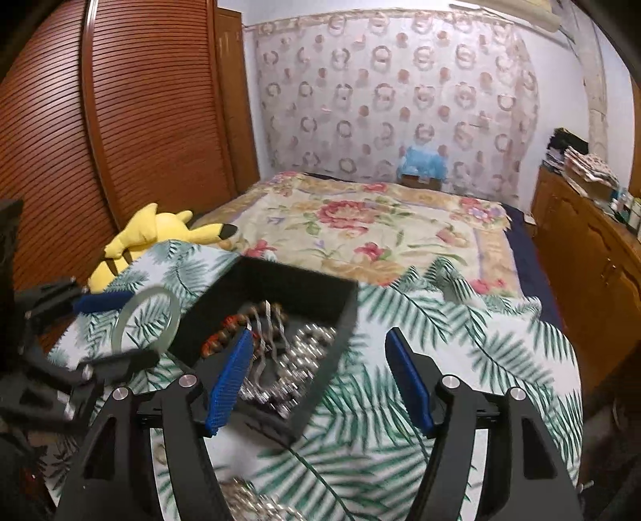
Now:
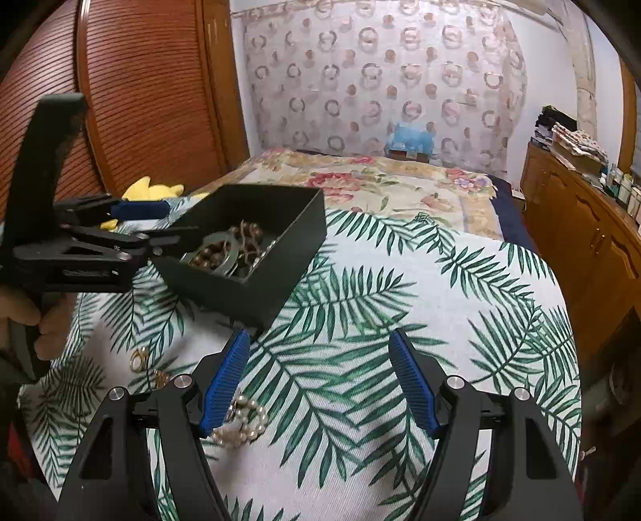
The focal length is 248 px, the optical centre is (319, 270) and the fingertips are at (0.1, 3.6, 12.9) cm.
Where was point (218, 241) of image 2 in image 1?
[238, 323]
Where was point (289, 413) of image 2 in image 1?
[325, 516]
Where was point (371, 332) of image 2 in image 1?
[403, 442]
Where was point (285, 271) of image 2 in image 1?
[317, 377]
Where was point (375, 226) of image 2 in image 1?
[407, 310]
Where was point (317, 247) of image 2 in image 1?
[347, 338]
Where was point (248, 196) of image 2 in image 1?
[272, 277]
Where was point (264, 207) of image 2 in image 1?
[287, 286]
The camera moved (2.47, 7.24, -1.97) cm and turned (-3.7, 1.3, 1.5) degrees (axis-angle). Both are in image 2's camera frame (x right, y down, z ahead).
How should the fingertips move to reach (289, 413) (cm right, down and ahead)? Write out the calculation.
In image 1: (325, 516)
Lens distortion: too large to triangulate
Depth by eye ≈ 13.6 cm
Right of the camera ≈ -1.9 cm
Down from the camera ≈ 9.0 cm
From the fingertips = (right, down, depth) - fingertips = (-1.9, 9.0, 13.6) - (0.1, 3.6, 12.9) = (-2.0, 5.4, 0.7) cm
Between the fingers? no
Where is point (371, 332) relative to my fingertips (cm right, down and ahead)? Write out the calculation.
In image 1: (403, 442)
Lens distortion: too large to triangulate
Depth by eye ≈ 17.4 cm
Right of the camera ≈ 3.8 cm
Down from the camera ≈ 4.5 cm
From the fingertips = (right, down, depth) - fingertips = (3.8, 4.5, 17.4) - (0.1, 3.6, 12.9) = (3.7, 0.9, 4.5) cm
Between the fingers? no
